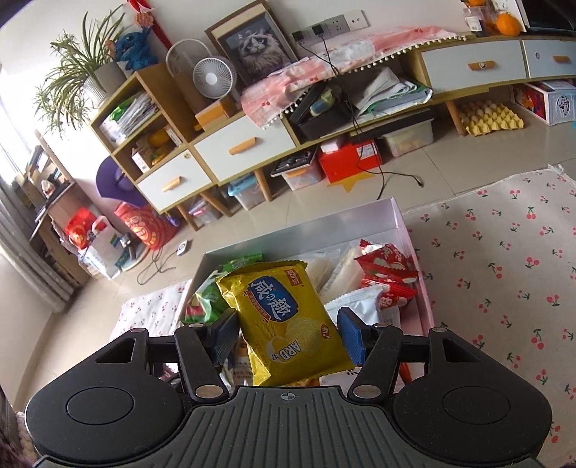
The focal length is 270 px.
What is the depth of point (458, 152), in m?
0.788
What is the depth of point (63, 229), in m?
1.365
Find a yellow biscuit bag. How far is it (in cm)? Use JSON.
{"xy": [295, 342], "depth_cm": 12.2}
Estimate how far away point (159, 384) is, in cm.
5.5
